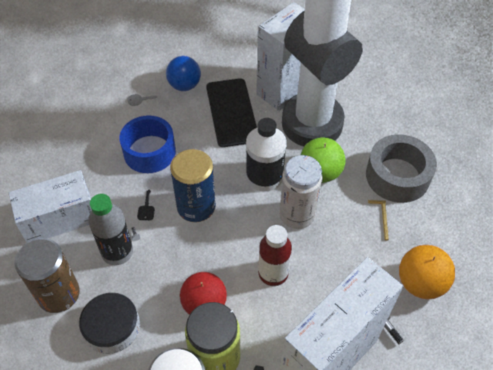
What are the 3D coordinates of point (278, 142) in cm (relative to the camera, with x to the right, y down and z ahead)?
(5.1, -6.7, 100.1)

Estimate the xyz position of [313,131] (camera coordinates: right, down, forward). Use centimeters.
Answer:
(11.9, -9.5, 111.3)

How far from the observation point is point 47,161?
43.97 inches

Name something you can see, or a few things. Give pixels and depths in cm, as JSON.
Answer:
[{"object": "bottle", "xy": [109, 230], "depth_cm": 91.6}, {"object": "jar", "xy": [300, 192], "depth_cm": 94.4}]

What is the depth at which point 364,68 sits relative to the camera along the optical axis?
1.25 m

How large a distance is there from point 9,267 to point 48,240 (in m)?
0.16

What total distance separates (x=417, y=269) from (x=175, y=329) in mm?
372

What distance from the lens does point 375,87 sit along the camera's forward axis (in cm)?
122.2

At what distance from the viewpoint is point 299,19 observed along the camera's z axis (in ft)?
3.23

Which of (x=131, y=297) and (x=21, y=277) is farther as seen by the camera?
(x=131, y=297)

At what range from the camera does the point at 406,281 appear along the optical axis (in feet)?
3.07

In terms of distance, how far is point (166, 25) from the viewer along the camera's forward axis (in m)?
1.32

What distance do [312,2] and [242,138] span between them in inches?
12.28

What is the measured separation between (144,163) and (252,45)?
378 mm

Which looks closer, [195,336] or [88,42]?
[195,336]

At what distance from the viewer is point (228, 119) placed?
1163mm

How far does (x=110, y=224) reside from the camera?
912 millimetres

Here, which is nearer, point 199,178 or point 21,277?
point 21,277
